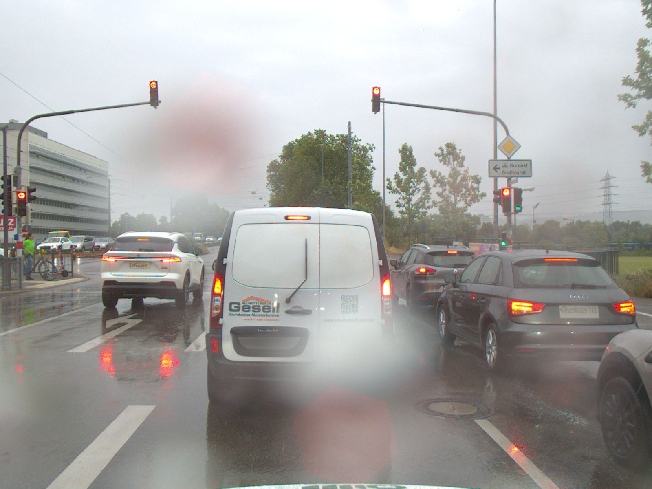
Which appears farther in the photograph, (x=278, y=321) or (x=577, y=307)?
(x=577, y=307)

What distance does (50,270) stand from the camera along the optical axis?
23390mm

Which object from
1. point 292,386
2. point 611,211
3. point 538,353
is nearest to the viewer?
point 292,386

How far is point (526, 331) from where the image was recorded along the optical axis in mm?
7285

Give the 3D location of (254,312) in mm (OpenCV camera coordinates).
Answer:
(-624, 564, 5736)

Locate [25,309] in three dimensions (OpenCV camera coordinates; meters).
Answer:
(-10.43, 2.14, 22.75)

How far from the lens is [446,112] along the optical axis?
76.8 feet

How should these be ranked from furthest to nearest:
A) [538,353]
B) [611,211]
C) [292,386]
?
[611,211] > [538,353] > [292,386]

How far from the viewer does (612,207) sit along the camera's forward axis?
22.4 metres

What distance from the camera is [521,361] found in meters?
7.23

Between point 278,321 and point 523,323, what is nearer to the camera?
point 278,321

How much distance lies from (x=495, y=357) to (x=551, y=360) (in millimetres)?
748

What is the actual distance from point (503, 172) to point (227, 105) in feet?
62.4

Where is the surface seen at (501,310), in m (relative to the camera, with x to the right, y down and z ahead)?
(1.99, 0.71, 7.49)

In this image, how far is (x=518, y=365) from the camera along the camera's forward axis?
24.3 feet

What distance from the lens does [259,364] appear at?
5.67 m

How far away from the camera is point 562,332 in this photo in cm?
728

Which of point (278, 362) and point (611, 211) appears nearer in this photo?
point (278, 362)

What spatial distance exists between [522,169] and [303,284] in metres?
19.1

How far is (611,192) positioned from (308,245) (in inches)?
762

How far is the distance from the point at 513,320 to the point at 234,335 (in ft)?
10.9

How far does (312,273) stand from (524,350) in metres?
2.88

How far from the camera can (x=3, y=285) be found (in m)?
18.8
